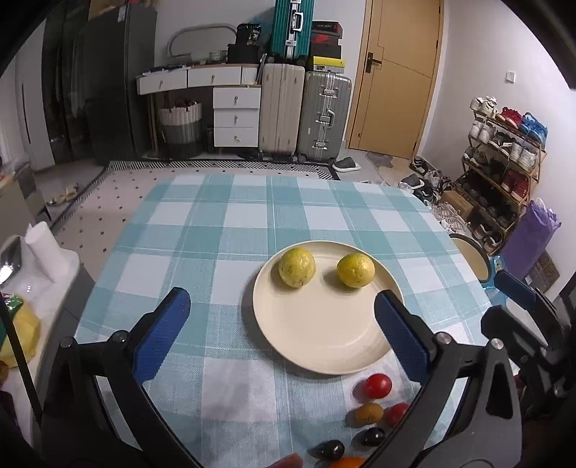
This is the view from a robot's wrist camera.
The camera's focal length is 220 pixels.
1. Estimate the distance that separates the plate at [316, 342] and point [383, 80]. A rough figure will do. Don't use digits.
Two thousand seven hundred ninety-three millimetres.
2. Check which of the worktop at [201, 230] and point [244, 124] is farther from the camera.
Point [244, 124].
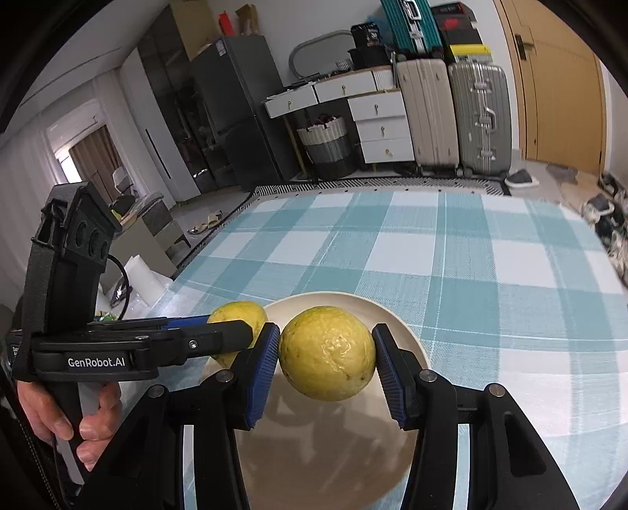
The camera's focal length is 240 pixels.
3. Estimate the distance that separates point [457, 395] and the teal-and-white checked tabletop at [451, 251]. A rough figure will do. Don't use digits.
Two hundred thirty-three millimetres.
4. Check which of point [439, 248] and point [457, 395] is farther from the camera.
Point [439, 248].
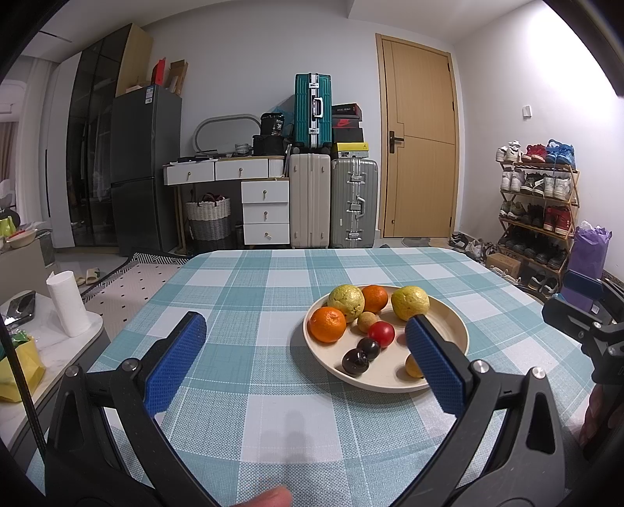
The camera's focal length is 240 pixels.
5. Estimate the distance that separates the small tan fruit at [367, 322] and the checked tablecloth at [249, 296]. A rough figure will do. Don't use digits.
Two hundred thirteen millimetres.
6. Check which of the red tomato at [382, 334] and the checked tablecloth at [249, 296] is farther from the camera.
The checked tablecloth.
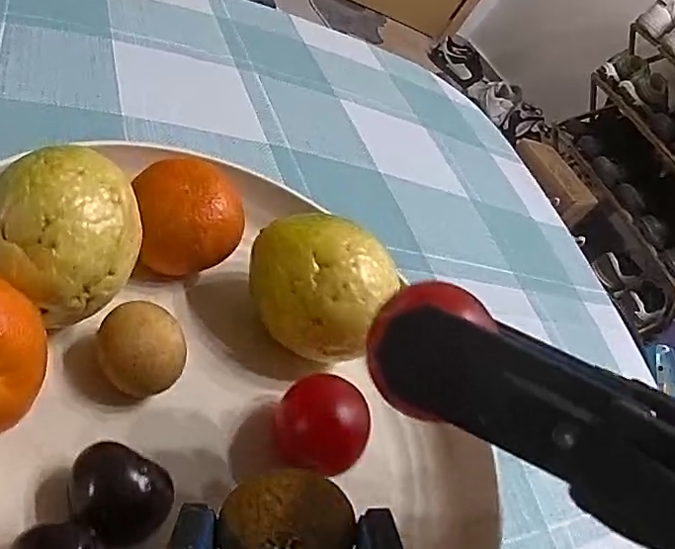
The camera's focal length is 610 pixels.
7. Estimate the distance that separates the small tan fruit at [141, 348] and the small brown fruit at [289, 543]. A rough figure will do. Don't use digits.
Eighty-two millimetres.
8. Check which of the small red tomato at [320, 422] and the small brown fruit at [289, 543] is farther from the camera.
The small red tomato.
